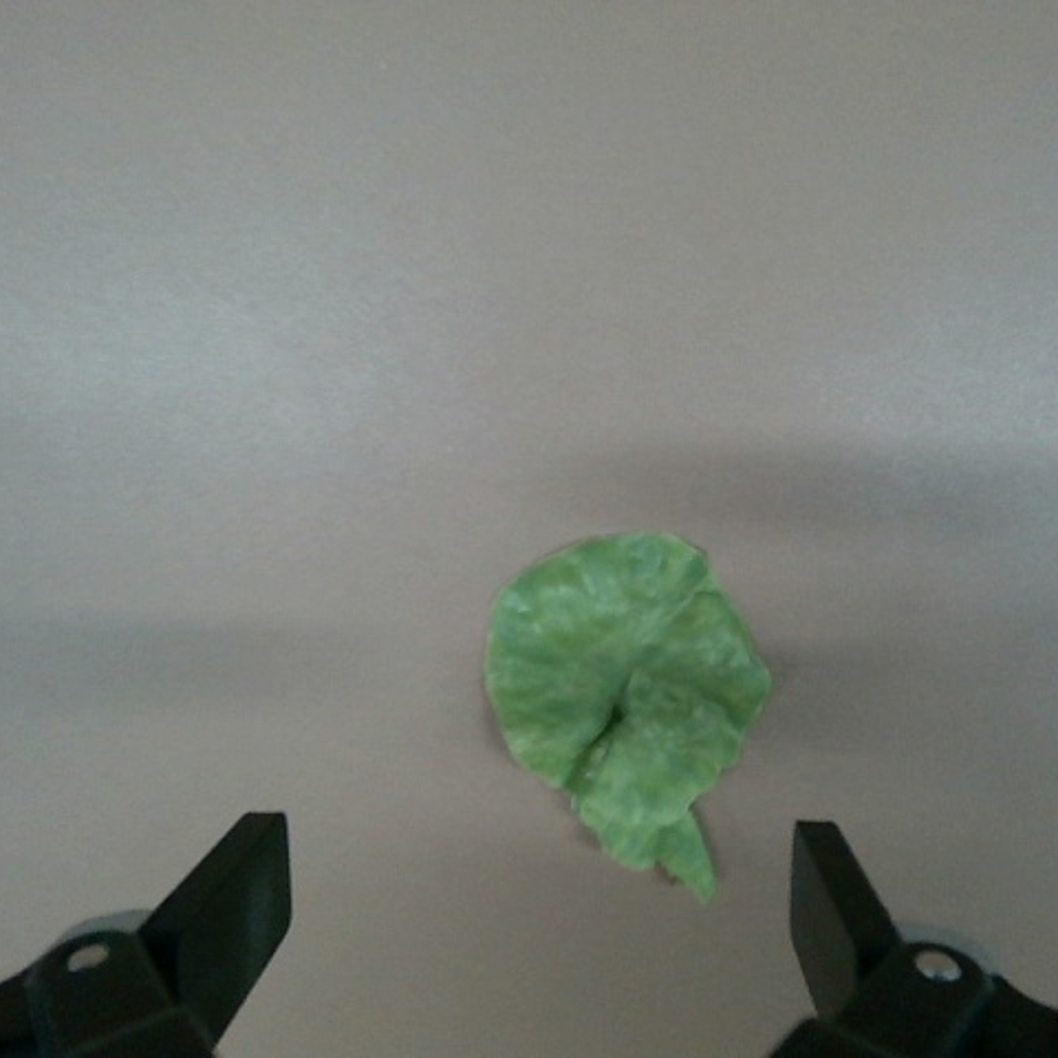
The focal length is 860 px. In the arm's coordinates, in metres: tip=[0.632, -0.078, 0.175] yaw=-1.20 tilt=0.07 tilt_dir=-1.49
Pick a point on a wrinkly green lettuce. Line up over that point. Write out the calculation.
Wrinkly green lettuce: pixel (624, 671)
Spot straight below the gripper: (542, 651)
Error right in the picture: about 0.032 m
Error up in the picture: about -0.009 m
Picture right, in the arm's axes = (cos(yaw), sin(yaw)) = (cos(-1.20), sin(-1.20)) = (0.362, -0.932)
Picture up, in the arm's axes = (-sin(yaw), cos(yaw)) = (0.932, 0.362)
Move = error right * picture right + error up * picture up = 0.032 * (0.362, -0.932) + (-0.009) * (0.932, 0.362) = (0.003, -0.033) m
Goal = tip + move = (0.632, -0.078) + (0.003, -0.033) = (0.635, -0.111) m
Distance to move = sqrt(0.003^2 + (-0.033)^2) = 0.033 m
Already lined up (within 0.02 m)? 0.033 >= 0.02, so no
